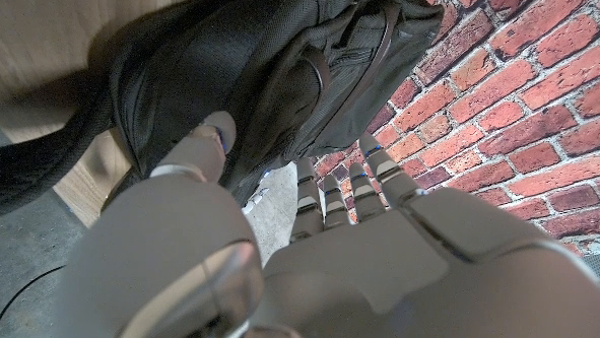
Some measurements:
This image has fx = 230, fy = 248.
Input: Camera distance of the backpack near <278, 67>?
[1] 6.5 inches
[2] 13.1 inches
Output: 1
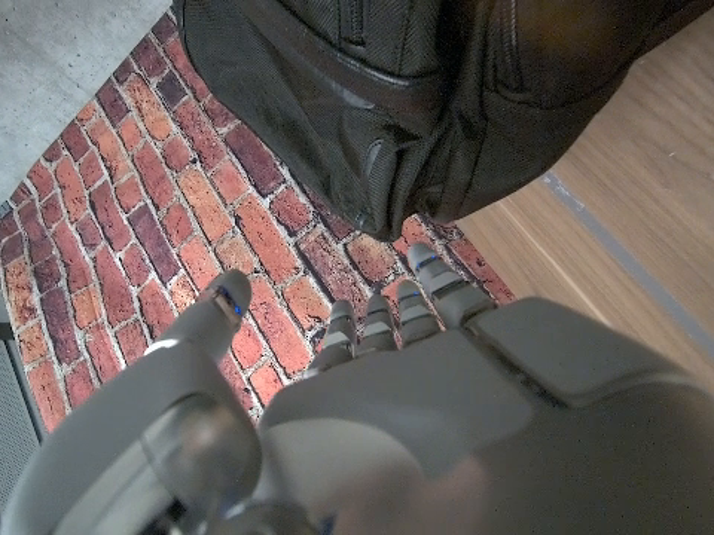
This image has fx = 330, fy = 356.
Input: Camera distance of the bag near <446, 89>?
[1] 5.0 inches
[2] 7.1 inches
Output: 2
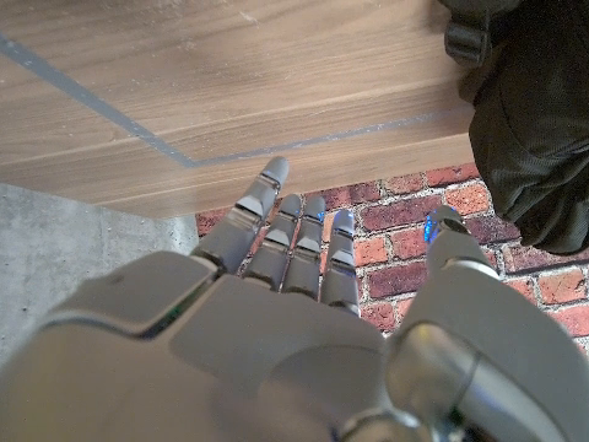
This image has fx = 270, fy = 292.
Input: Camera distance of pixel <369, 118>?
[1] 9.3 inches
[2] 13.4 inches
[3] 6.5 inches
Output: 2
